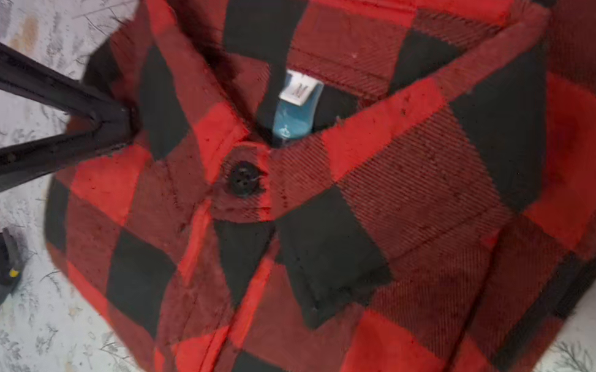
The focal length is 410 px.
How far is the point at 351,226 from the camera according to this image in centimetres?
12.4

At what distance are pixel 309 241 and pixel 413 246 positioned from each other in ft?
0.107

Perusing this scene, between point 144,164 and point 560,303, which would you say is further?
point 144,164

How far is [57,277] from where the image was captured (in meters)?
0.381

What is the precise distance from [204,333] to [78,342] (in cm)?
24.9

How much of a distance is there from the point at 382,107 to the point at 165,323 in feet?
0.408

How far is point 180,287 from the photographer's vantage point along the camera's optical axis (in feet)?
0.568

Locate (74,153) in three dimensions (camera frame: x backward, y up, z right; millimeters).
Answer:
(-186, 11, -93)

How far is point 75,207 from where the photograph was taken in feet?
0.734

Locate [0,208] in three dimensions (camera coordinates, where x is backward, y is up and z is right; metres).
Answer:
(-0.484, -0.027, -0.324)

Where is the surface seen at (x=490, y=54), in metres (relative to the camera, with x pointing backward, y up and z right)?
(-0.101, 0.030, 0.048)

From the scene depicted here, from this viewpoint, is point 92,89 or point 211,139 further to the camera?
point 92,89

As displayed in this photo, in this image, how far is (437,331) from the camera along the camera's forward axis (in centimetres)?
12.4

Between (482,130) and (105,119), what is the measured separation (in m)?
0.161

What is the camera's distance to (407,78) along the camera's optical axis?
118mm

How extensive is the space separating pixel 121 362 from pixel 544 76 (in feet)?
1.035

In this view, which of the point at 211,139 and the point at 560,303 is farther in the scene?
the point at 211,139

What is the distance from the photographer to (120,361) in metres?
0.305

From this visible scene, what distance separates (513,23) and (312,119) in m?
0.063

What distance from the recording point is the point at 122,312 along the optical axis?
0.202 meters

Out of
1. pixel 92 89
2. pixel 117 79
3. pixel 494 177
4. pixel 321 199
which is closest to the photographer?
pixel 494 177

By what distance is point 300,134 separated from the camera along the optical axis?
5.58 inches

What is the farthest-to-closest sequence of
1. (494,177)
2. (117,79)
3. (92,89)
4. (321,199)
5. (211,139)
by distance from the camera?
(117,79), (92,89), (211,139), (321,199), (494,177)
